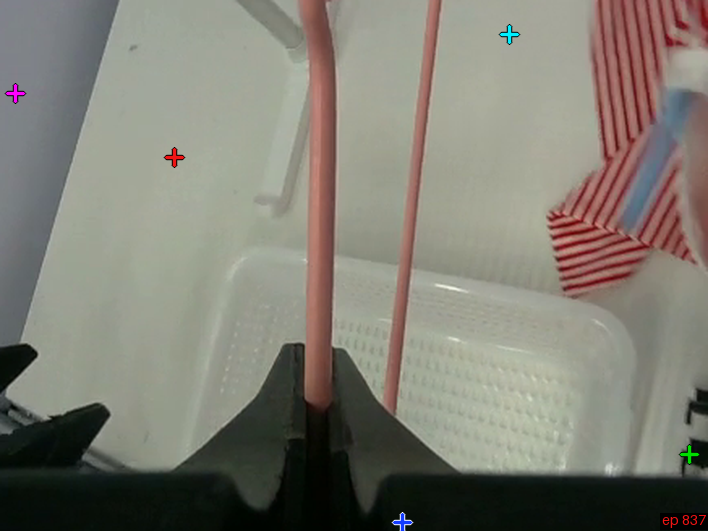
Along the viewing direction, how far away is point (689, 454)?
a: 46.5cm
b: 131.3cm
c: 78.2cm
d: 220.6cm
a

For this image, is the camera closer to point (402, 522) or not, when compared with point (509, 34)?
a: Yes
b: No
a

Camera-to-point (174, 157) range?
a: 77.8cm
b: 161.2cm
a

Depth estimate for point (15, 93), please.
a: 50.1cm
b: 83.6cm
b

